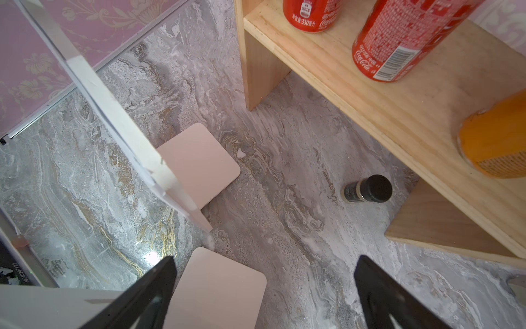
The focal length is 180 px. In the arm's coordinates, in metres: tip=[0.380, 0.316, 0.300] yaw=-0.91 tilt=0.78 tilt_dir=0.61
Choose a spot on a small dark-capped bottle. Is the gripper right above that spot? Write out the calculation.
Small dark-capped bottle: pixel (367, 189)
Going straight down, the gripper lands at: (256, 237)
Offset right in the image ≈ 0.173 m
Offset up in the image ≈ 0.072 m
Image right, in the arm's axes = (cos(yaw), sin(yaw)) = (cos(-0.91), sin(-0.91)) = (0.614, -0.790)
Image up, in the arm's axes = (-sin(yaw), cos(yaw)) = (0.790, 0.614)
Move = offset right × image right + offset up × image up = 0.173 × (0.614, -0.790) + 0.072 × (0.790, 0.614) = (0.163, -0.092) m
Goal = tip + move = (0.380, 0.316) + (0.163, -0.092) = (0.543, 0.224) m
Distance to move = √(0.163² + (-0.092)²) = 0.187 m
Lined up (within 0.02 m)? 0.187 ≥ 0.02, so no
